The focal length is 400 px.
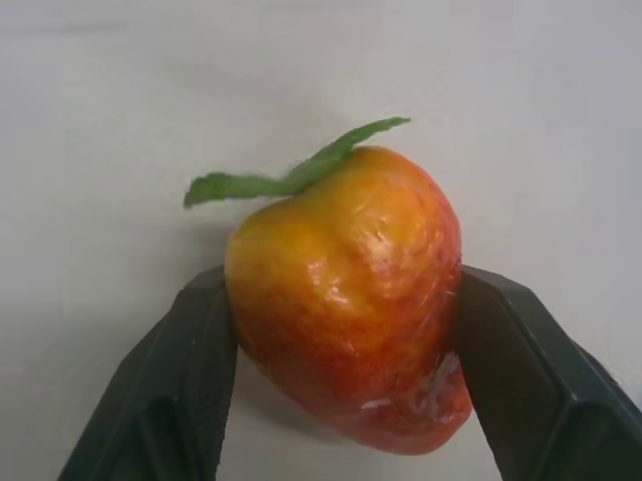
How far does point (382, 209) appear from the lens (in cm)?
7.5

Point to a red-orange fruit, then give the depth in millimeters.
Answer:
[351,312], 71 millimeters

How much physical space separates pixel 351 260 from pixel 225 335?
0.096 feet

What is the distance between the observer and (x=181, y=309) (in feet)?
0.24

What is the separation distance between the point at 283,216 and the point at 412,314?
0.03 metres

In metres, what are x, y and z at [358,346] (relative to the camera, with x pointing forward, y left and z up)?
(0.073, -0.007, -0.019)

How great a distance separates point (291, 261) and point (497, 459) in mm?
53

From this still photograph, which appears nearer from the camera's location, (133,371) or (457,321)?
(133,371)

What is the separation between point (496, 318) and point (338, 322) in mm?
30

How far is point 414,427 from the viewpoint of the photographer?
0.279 ft

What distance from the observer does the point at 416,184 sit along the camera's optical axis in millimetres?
81

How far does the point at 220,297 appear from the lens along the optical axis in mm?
77

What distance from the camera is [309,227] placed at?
0.241ft

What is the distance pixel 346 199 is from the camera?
7.5 cm

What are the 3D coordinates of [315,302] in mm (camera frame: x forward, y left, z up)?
(70, 1, -11)

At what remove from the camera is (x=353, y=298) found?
0.07 m
